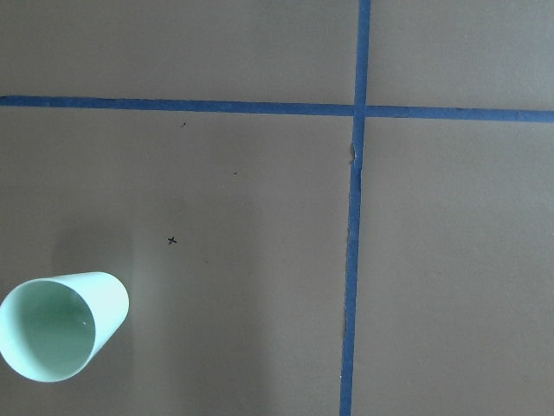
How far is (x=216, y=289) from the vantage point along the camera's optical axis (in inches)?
14.47

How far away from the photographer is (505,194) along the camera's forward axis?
354 millimetres

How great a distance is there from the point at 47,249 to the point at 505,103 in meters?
0.437

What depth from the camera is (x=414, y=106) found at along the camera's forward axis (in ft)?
1.168

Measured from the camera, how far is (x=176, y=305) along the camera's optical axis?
1.212ft

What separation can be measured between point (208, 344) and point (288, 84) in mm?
248

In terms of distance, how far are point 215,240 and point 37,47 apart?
0.799ft

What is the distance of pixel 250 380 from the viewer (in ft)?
1.207

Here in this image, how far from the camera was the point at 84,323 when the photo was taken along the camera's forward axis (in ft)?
1.205

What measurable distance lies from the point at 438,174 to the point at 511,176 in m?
0.064

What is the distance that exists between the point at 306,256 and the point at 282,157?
0.093 metres

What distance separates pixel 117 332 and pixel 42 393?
0.094m

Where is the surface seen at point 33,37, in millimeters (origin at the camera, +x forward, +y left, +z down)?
(370, 227, -157)

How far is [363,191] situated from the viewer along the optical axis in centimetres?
36.0

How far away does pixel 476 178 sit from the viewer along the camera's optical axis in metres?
0.355

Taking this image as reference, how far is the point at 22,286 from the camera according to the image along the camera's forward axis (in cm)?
28.9

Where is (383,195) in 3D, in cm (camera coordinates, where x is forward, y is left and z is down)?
(35.9, -9.4, -1.0)

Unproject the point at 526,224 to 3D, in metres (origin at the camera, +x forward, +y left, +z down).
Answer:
(0.354, -0.220, 0.016)
